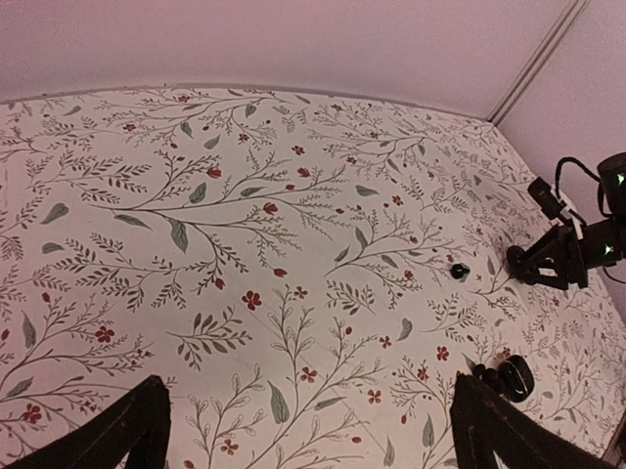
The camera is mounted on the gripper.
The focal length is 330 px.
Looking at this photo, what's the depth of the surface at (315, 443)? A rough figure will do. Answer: 22 cm
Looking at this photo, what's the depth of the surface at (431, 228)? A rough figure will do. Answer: 41 cm
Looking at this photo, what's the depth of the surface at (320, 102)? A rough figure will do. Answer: 50 cm
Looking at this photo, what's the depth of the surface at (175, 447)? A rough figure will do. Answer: 19 cm
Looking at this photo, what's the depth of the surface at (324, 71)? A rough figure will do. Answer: 52 cm
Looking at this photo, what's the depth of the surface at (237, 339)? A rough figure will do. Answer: 25 cm
